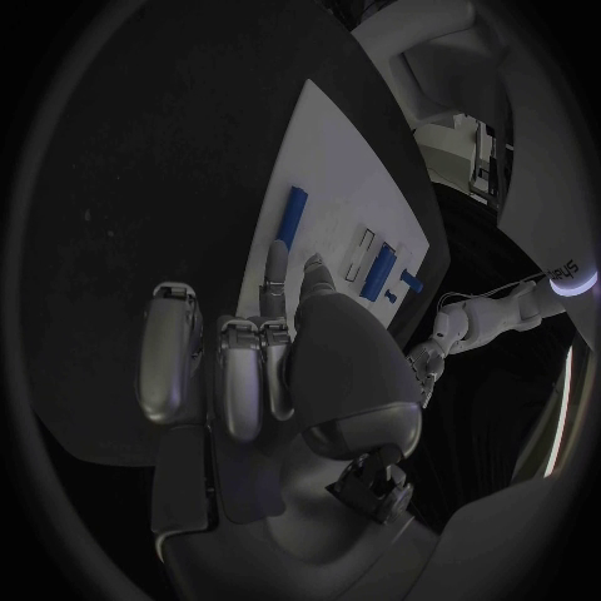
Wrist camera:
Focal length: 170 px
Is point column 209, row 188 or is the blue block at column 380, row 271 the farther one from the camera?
The blue block at column 380, row 271
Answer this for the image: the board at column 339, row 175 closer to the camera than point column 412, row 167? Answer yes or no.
Yes
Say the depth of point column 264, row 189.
12.6 centimeters
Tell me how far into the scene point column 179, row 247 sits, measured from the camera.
11.6 centimeters
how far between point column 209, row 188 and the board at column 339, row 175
12.1 centimeters
